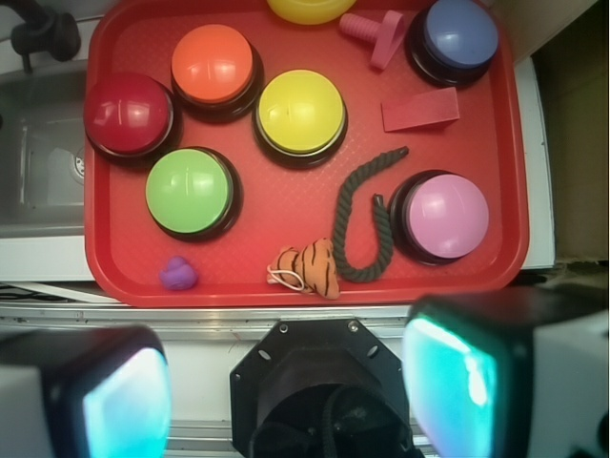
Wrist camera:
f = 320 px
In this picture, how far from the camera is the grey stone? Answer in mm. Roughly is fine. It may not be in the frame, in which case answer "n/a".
n/a

